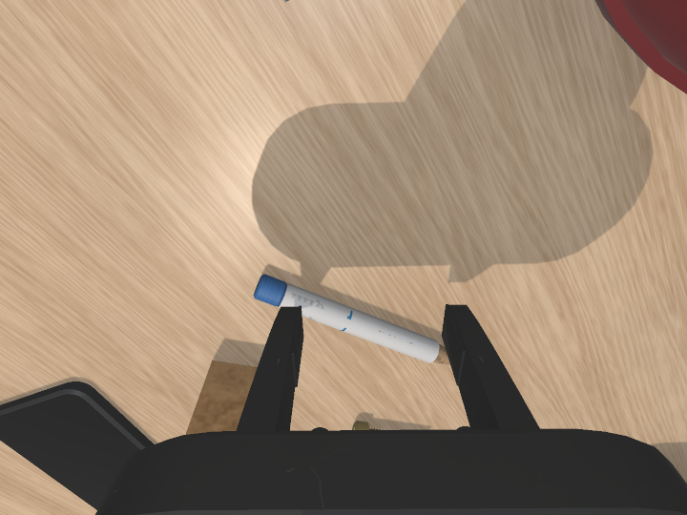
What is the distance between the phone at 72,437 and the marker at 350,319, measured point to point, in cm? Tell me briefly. Around 17.9 centimetres, point to point.
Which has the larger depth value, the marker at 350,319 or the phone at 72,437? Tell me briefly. Farther: the phone
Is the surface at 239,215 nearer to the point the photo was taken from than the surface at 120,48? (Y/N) N
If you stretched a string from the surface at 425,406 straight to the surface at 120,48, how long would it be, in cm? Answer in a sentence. It comes to 21.9 centimetres.
